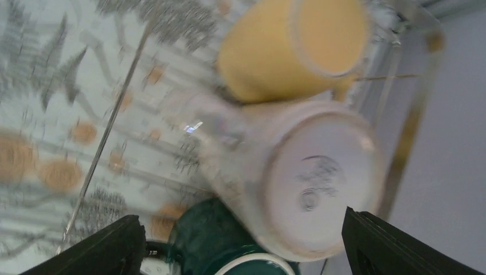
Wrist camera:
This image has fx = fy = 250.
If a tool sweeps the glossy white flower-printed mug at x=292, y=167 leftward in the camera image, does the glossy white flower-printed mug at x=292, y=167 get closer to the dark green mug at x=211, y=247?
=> Yes
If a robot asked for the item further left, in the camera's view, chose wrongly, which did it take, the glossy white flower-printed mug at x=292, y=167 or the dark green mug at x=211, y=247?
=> The glossy white flower-printed mug
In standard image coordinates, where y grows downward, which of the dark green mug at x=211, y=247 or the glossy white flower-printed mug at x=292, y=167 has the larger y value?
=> The dark green mug
